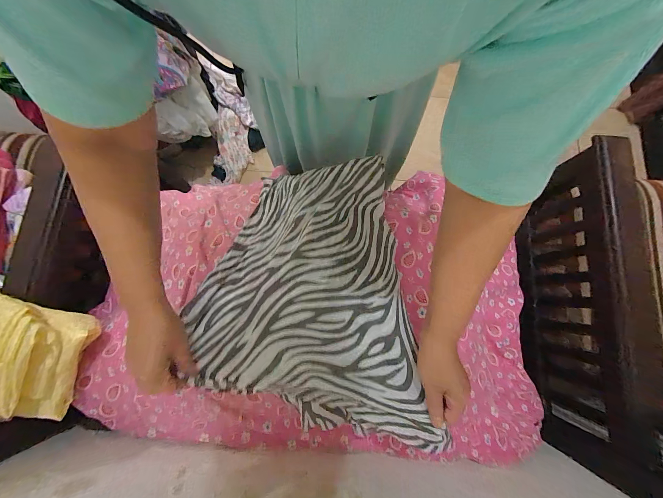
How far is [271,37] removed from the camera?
0.21 metres

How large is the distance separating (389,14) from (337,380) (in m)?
0.39

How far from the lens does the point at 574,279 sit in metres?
0.65

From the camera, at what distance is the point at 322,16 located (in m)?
0.18

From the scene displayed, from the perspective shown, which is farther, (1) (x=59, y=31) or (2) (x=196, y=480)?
(2) (x=196, y=480)

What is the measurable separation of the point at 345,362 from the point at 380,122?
406 millimetres

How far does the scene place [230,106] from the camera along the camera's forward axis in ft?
3.58

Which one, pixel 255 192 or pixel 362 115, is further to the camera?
pixel 255 192

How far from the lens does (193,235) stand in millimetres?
517

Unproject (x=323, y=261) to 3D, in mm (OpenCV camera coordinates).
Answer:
(-13, 20, 427)

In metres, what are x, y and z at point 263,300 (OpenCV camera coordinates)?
(-0.101, 0.076, 0.412)

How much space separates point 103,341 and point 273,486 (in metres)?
0.39

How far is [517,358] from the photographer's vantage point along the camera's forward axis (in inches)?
22.38

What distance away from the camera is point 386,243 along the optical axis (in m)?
0.46

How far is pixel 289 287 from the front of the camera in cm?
41.5

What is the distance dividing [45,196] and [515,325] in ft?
3.03

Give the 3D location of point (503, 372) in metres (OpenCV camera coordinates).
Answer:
(0.346, 0.249, 0.561)

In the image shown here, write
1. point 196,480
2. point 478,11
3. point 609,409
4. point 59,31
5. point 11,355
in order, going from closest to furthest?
point 478,11
point 59,31
point 11,355
point 196,480
point 609,409

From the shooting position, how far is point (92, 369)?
482mm

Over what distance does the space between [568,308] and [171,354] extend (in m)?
0.81

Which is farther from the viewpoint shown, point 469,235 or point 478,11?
point 469,235

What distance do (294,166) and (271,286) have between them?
0.36m

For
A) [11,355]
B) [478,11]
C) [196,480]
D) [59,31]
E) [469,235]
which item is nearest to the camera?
[478,11]
